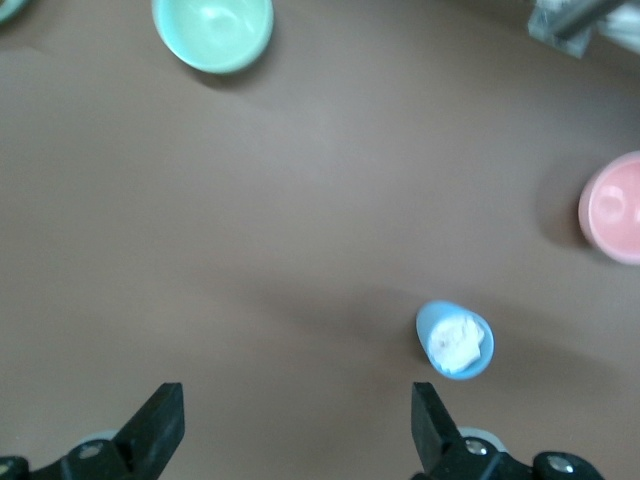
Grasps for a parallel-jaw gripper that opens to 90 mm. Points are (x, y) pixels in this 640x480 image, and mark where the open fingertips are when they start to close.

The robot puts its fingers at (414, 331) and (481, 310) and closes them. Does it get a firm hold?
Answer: Yes

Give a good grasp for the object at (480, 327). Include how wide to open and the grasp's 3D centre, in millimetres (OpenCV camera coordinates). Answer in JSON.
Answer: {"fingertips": [[427, 362], [479, 313]], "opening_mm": 90, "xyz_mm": [165, 119, 489]}

